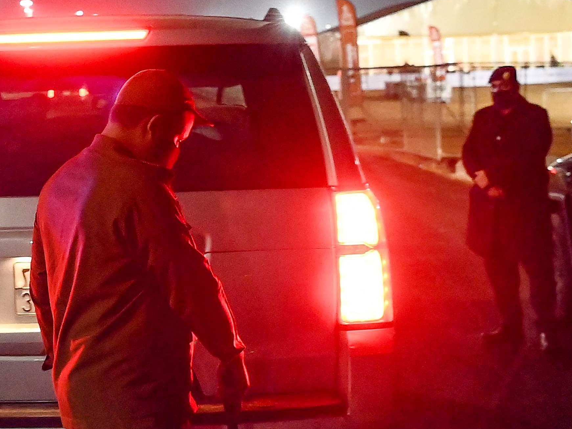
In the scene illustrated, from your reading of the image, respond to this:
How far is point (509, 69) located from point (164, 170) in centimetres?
544

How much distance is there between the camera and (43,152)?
15.2 feet

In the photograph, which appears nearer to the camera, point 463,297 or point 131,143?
point 131,143

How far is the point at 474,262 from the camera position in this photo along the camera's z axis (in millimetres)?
13576

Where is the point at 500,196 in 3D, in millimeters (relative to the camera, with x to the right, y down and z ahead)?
(1360, -116, 8927)

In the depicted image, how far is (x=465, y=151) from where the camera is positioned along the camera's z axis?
29.9 feet

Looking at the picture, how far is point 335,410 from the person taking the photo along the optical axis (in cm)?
430

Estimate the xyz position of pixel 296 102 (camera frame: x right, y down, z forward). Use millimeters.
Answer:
(33, -355, 4494)

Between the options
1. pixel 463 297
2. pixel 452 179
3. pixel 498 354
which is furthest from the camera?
pixel 452 179

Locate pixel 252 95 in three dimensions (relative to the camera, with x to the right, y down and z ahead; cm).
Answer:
(-11, -39, 460)

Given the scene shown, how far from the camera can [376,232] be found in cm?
441

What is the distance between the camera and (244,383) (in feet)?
12.5

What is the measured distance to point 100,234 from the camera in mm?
3479

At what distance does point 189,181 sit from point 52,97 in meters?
2.03

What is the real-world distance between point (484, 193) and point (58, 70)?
16.4ft

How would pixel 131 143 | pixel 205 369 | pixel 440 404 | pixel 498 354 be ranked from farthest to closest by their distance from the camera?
pixel 498 354 > pixel 440 404 > pixel 205 369 > pixel 131 143

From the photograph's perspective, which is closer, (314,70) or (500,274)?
(314,70)

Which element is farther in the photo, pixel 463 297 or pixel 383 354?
pixel 463 297

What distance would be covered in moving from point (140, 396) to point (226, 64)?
51.3 inches

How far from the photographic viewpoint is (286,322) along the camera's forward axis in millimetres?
4291

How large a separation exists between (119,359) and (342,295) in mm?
1007

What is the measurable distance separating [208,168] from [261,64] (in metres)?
0.37

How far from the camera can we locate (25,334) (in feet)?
14.1
